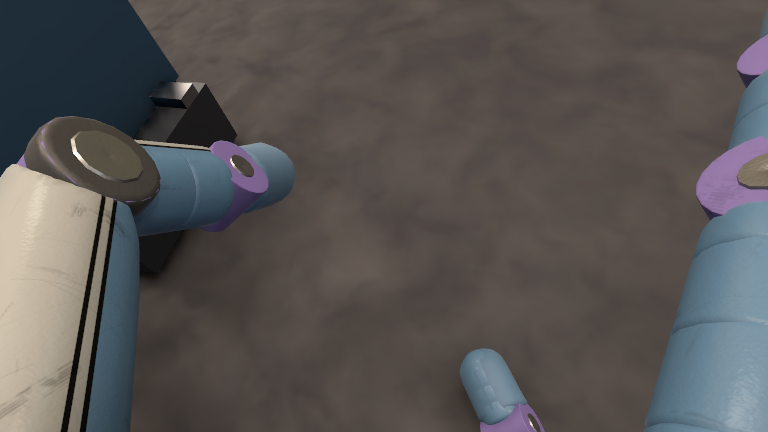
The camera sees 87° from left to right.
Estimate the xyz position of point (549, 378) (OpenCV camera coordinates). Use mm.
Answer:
(81, 80, 201)

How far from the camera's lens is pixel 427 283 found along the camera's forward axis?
9.30 inches

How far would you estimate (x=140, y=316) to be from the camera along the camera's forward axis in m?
0.250

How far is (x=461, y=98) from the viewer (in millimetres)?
314

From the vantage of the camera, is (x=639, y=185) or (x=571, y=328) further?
(x=639, y=185)

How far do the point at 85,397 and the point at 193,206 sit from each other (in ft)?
0.179

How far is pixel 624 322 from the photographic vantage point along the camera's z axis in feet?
0.690

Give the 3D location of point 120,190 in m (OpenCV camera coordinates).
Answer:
(-0.049, -0.005, 0.077)

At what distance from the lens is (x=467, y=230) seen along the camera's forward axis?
251 millimetres

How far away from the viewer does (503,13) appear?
14.33 inches

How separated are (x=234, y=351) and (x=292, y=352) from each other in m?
0.034

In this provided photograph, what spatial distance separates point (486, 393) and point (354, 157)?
0.597 feet

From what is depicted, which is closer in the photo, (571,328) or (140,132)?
(571,328)

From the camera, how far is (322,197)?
0.280m

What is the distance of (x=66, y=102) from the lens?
0.702ft

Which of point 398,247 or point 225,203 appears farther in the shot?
point 398,247

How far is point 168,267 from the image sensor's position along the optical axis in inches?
10.48

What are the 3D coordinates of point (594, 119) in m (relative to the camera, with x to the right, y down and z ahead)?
(0.147, -0.067, 0.285)

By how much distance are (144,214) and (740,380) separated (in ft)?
0.340

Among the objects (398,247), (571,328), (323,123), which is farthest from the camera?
(323,123)

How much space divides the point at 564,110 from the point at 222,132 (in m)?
0.249

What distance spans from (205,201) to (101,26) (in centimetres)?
19.6

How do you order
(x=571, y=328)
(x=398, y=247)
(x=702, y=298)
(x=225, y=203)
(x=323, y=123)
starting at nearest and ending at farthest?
(x=702, y=298)
(x=225, y=203)
(x=571, y=328)
(x=398, y=247)
(x=323, y=123)
